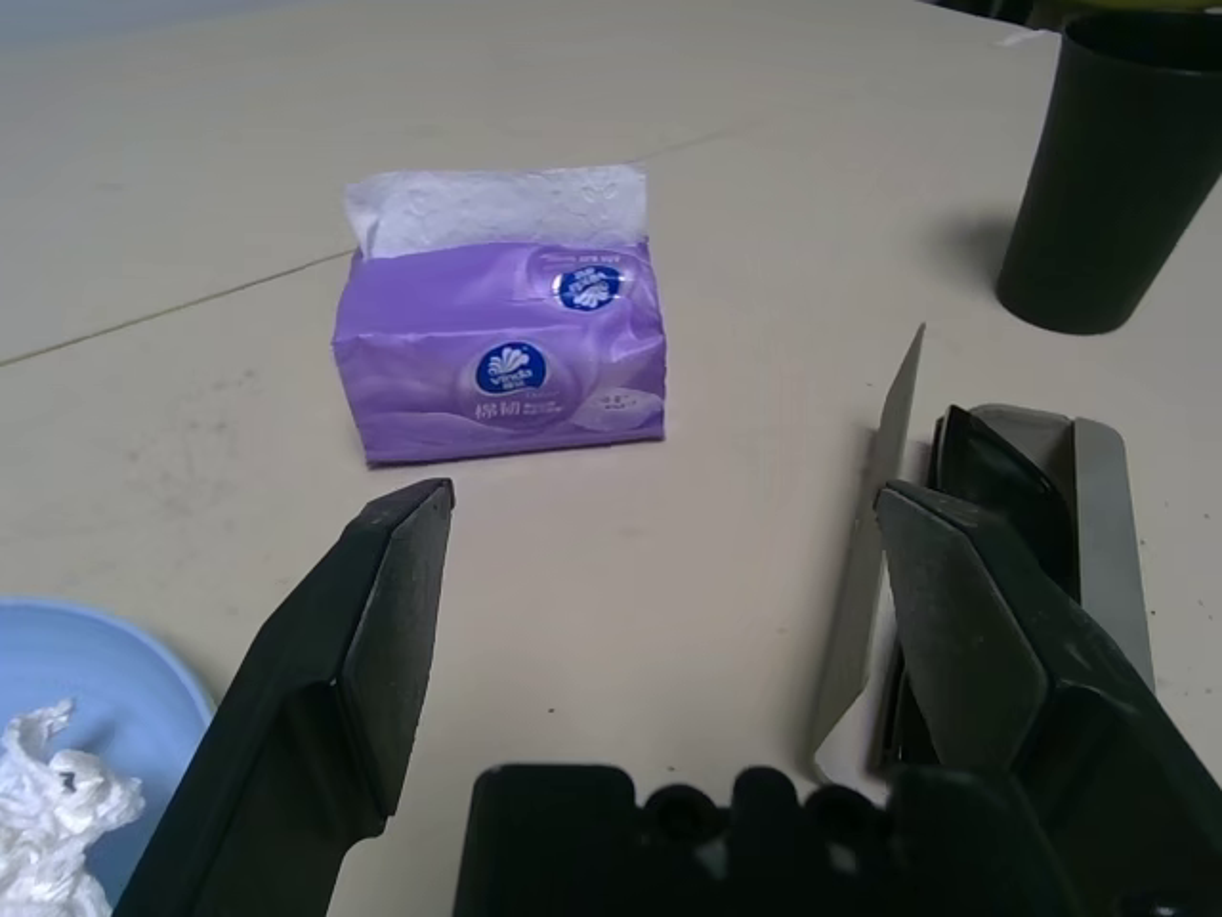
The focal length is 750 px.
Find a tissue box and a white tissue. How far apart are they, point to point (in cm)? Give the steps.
Tissue box: pixel (478, 348), depth ≈ 26.1 cm
White tissue: pixel (592, 209), depth ≈ 28.2 cm
Offset across the image ≈ 6.8 cm
Depth offset = 28.2 − 26.1 = 2.1 cm
Total distance = √(offset across the image² + depth offset²) = √(6.8² + 2.1²) = 7.1 cm
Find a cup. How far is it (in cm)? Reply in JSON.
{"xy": [1127, 167], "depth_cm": 28.7}
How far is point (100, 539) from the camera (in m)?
0.277
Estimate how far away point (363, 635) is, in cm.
8.4
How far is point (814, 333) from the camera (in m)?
0.352
